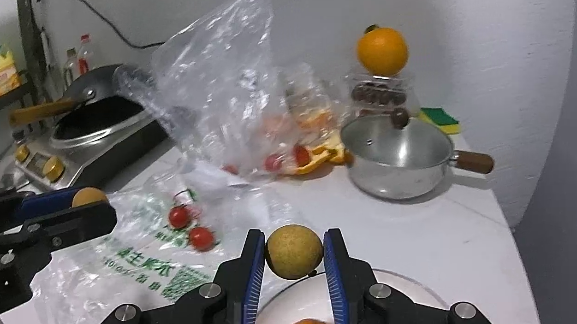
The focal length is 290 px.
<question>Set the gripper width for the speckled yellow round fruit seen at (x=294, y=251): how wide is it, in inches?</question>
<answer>Best guess: 0.9 inches.</answer>
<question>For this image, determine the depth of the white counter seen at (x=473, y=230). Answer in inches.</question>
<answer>About 12.0 inches from the camera.</answer>
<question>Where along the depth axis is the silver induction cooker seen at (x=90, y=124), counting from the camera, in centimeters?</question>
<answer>Roughly 44.1 centimeters.</answer>
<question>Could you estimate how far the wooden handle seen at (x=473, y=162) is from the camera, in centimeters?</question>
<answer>Approximately 33.8 centimeters.</answer>
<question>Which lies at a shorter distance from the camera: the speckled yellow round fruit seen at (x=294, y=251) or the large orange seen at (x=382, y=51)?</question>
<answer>The speckled yellow round fruit is closer.</answer>
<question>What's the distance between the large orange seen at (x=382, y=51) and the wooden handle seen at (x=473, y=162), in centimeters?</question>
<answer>It's about 24.2 centimeters.</answer>
